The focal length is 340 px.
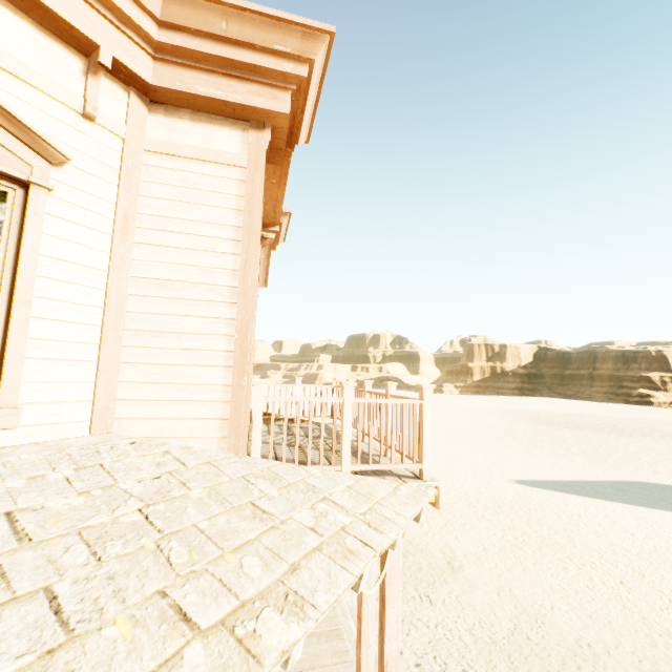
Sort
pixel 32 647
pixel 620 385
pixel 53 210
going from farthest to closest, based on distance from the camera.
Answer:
pixel 620 385
pixel 53 210
pixel 32 647

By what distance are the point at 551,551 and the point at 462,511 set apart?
9.62 feet

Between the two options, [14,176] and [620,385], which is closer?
[14,176]

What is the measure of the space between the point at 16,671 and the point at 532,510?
14432 millimetres

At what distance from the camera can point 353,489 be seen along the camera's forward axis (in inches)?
123

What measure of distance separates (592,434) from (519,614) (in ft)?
103

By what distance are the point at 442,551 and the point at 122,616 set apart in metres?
9.50

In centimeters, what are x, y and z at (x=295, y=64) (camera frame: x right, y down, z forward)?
(-41, -273, 338)

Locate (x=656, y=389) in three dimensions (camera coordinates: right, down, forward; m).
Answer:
(67.25, 11.12, 70.44)

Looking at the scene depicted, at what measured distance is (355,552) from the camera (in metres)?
2.24

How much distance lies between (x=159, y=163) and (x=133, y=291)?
4.29 ft

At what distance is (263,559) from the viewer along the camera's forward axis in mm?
1978

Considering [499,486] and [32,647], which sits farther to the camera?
[499,486]

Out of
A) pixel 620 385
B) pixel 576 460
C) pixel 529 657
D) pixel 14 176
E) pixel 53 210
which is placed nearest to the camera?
pixel 14 176

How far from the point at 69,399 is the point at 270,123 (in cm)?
327

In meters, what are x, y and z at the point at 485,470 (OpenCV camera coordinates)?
(7.57, 6.83, 17.00)

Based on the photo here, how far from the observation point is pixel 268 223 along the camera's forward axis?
698 centimetres

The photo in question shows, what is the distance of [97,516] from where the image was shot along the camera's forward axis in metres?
1.97

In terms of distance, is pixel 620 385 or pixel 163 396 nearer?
pixel 163 396

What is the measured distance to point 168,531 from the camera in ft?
6.55

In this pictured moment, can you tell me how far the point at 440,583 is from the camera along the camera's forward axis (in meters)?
7.54

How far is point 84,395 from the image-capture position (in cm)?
282

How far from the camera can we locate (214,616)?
1.55 meters
